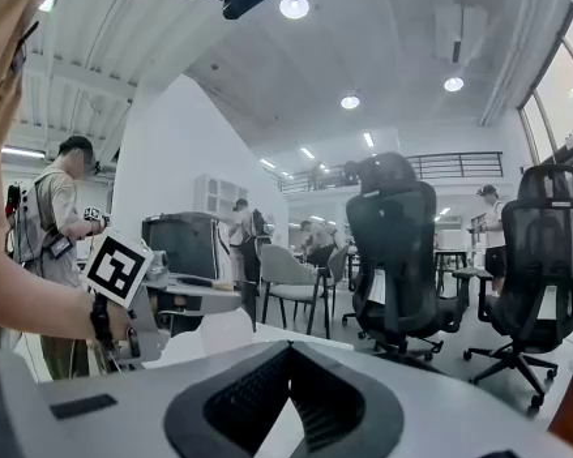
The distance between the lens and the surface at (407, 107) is 4.53 m.
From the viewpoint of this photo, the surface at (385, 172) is 0.79 m away.
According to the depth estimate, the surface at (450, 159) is 4.01 m from the camera.
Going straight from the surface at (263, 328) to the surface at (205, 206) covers 2.57 m.
